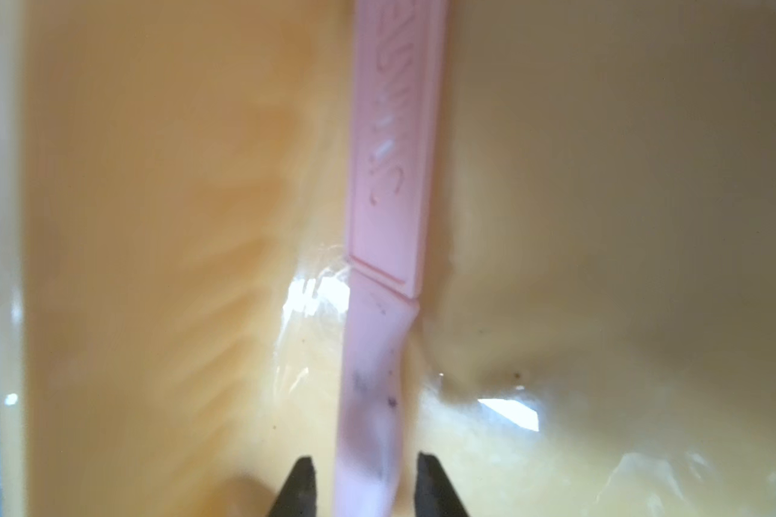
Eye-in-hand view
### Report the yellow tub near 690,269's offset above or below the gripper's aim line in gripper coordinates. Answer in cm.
up: 4.7

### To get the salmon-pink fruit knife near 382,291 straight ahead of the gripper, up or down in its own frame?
up

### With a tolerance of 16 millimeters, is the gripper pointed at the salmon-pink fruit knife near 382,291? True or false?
false

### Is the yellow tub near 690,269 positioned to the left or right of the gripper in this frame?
right

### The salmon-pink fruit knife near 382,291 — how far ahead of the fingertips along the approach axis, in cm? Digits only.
2.2

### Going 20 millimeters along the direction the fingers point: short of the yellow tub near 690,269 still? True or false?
false

